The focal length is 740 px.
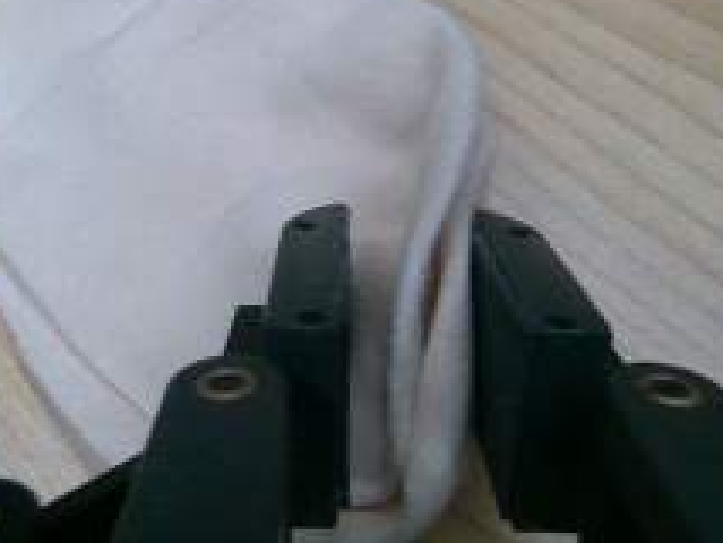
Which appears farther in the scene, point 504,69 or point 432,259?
point 504,69

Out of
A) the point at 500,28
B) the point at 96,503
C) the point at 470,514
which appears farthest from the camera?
the point at 500,28

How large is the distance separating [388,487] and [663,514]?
3.7cm

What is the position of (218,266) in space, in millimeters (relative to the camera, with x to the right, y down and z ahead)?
(-20, -1, 101)

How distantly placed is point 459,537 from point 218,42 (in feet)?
0.276

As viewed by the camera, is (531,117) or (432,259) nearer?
(432,259)

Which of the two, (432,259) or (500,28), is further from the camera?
(500,28)

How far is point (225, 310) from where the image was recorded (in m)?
0.098

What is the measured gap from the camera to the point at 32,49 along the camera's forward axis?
0.424ft

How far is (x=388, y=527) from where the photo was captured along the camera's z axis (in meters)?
0.093

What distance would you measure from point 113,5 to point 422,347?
90mm

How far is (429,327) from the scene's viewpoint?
0.092m

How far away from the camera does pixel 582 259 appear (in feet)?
0.382

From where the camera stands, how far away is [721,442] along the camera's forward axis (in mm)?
62

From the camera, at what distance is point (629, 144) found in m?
0.126

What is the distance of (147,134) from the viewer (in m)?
0.113

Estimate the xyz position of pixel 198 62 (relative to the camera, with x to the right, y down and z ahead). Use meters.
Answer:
(-0.027, -0.034, 0.119)

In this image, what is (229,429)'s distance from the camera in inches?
2.43

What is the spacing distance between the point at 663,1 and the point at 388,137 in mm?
71

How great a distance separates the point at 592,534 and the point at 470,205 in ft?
0.147

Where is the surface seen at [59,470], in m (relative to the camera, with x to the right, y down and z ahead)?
(-0.040, 0.026, 0.096)

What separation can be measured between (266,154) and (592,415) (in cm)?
6.1

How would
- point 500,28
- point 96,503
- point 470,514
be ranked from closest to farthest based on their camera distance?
point 96,503
point 470,514
point 500,28
